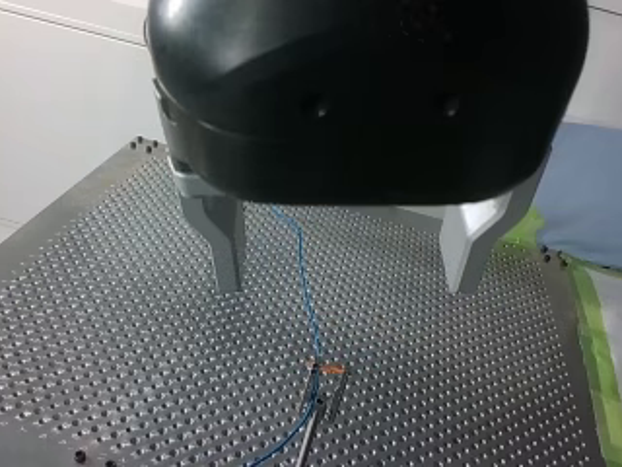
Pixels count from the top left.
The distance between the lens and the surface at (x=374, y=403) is 0.669 m.
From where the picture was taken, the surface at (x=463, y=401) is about 0.701 m away.
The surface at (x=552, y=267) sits 1.022 m from the camera.
